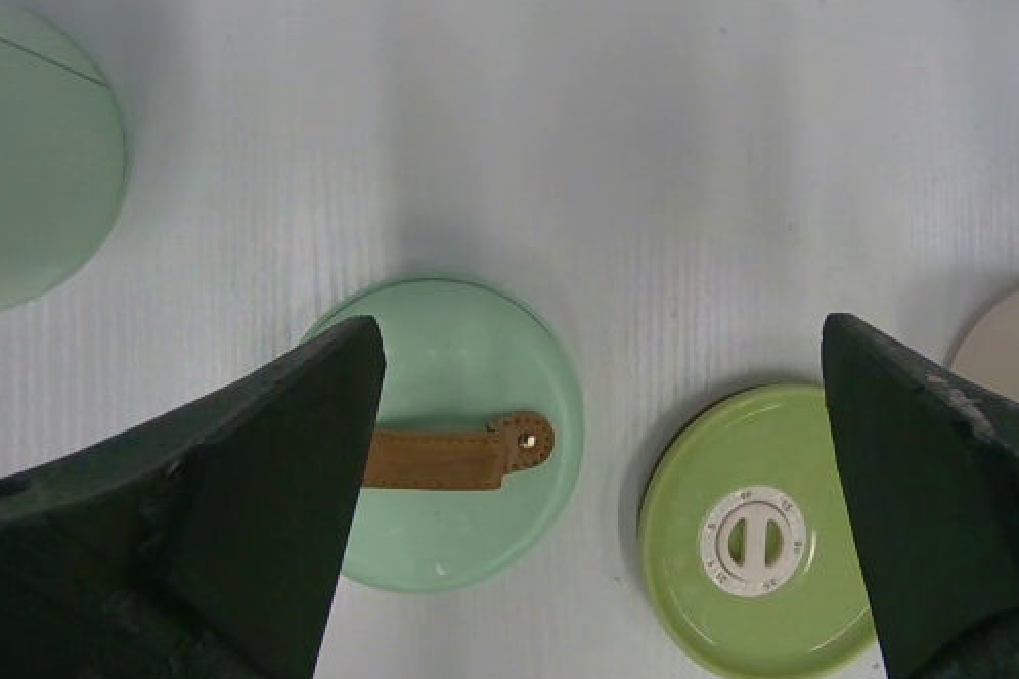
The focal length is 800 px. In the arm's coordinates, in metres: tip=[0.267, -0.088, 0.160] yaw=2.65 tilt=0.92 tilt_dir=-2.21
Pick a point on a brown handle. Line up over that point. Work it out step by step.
Brown handle: pixel (408, 461)
Going straight down, the gripper lands at: (525, 292)
Offset right in the image ≈ -0.041 m
Offset up in the image ≈ -0.051 m
Image right, in the arm's axes = (cos(yaw), sin(yaw)) = (cos(2.65), sin(2.65)) = (-0.882, 0.472)
Image up, in the arm's axes = (-sin(yaw), cos(yaw)) = (-0.472, -0.882)
Move = offset right × image right + offset up × image up = -0.041 × (-0.882, 0.472) + (-0.051) × (-0.472, -0.882) = (0.060, 0.026) m
Target = tip + move = (0.267, -0.088) + (0.060, 0.026) = (0.327, -0.062) m
Length of the move = √(0.060² + 0.026²) = 0.065 m
Lined up before moving (within 0.02 m)? 0.065 ≥ 0.02, so no
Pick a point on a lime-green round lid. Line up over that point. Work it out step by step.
Lime-green round lid: pixel (745, 532)
Going straight down, the gripper lands at: (525, 292)
Offset right in the image ≈ 0.082 m
Offset up in the image ≈ -0.092 m
Image right, in the arm's axes = (cos(yaw), sin(yaw)) = (cos(2.65), sin(2.65)) = (-0.882, 0.472)
Image up, in the arm's axes = (-sin(yaw), cos(yaw)) = (-0.472, -0.882)
Move = offset right × image right + offset up × image up = 0.082 × (-0.882, 0.472) + (-0.092) × (-0.472, -0.882) = (-0.029, 0.120) m
Target = tip + move = (0.267, -0.088) + (-0.029, 0.120) = (0.238, 0.032) m
Length of the move = √((-0.029)² + 0.120²) = 0.123 m
Lined up before moving (within 0.02 m)? 0.123 ≥ 0.02, so no
